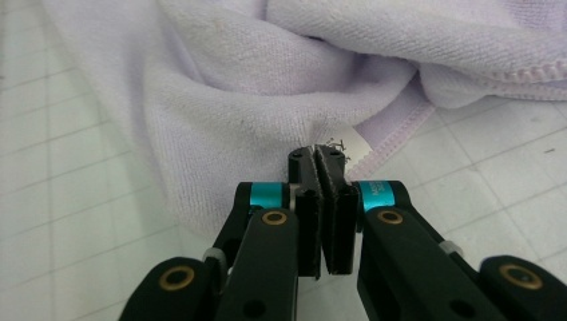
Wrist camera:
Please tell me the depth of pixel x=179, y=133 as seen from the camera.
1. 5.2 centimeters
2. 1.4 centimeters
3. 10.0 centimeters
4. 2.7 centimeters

3

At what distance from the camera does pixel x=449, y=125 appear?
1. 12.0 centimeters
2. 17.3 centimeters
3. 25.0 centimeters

1

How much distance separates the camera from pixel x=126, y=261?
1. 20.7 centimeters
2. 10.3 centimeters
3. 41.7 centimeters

2

